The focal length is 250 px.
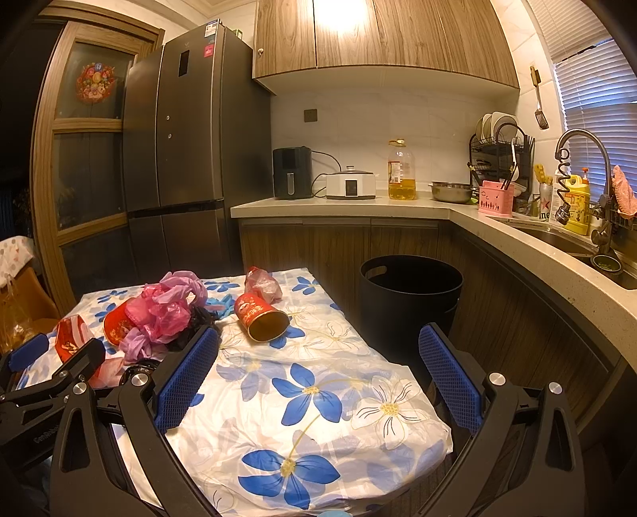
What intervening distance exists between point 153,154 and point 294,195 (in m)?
0.79

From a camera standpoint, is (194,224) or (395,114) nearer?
(194,224)

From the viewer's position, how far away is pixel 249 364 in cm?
33.4

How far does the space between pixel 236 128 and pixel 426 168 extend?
1.13 m

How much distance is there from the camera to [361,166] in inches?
56.43

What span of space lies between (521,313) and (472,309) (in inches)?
11.51

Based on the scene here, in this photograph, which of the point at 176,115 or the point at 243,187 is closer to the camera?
the point at 176,115

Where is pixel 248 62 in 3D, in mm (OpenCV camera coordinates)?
(-386, -1110, 1009)

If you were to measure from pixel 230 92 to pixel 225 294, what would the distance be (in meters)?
0.98

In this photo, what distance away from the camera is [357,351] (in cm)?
37.2

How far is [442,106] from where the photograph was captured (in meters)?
1.19

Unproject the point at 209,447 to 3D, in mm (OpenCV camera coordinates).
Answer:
(-124, 215, 202)

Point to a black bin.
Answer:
(410, 294)

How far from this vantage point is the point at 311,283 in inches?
25.71

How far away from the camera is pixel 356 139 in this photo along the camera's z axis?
1390 millimetres

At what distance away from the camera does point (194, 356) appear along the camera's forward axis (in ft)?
0.27

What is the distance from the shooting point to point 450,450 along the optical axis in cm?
18.8

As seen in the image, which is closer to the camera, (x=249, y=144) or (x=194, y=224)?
(x=194, y=224)
